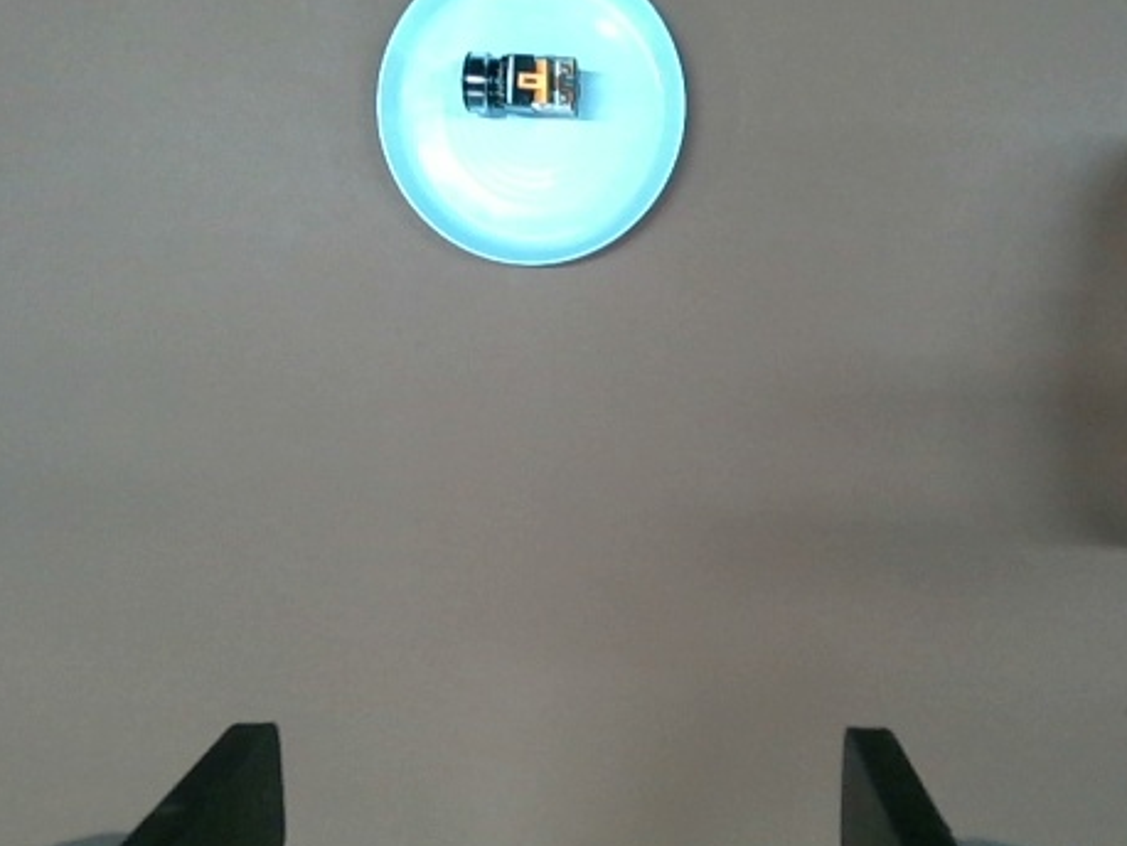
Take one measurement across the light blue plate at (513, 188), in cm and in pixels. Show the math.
Physical size ≈ 18.5 cm
Edges: (377, 105), (685, 105)
Size in pixels = 685 - 377 = 308 px
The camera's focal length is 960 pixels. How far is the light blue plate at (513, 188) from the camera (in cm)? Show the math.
Depth = focal length * physical size / size in pixels = 960 * 18.5 / 308 = 57.7 cm
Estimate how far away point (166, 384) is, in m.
0.624
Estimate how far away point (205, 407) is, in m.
0.625
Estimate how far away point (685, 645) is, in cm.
63.7
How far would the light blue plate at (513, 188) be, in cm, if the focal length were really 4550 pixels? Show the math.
Depth = focal length * physical size / size in pixels = 4550 * 18.5 / 308 = 273.3 cm
